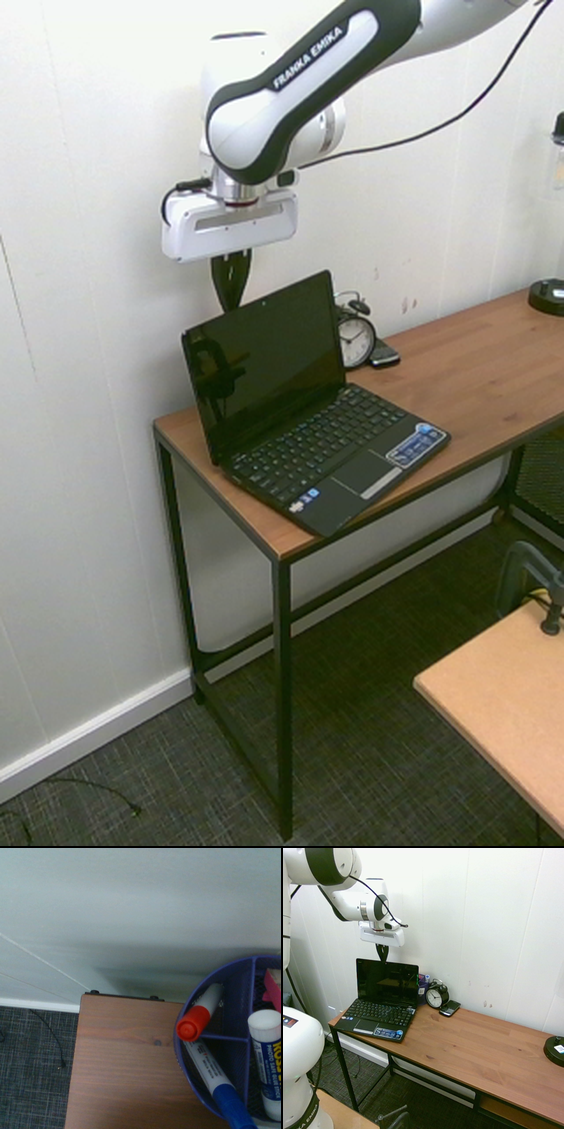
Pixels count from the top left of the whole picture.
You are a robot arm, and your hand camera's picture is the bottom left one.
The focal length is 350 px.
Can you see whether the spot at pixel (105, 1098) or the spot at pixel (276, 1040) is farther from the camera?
the spot at pixel (105, 1098)
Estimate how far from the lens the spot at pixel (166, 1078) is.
roughly 13.6 inches
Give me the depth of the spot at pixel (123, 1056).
roughly 13.7 inches
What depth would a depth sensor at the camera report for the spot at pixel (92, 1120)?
roughly 13.6 inches
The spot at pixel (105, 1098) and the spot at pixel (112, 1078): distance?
roughly 0.8 inches
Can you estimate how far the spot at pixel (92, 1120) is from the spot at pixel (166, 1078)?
roughly 3.2 inches
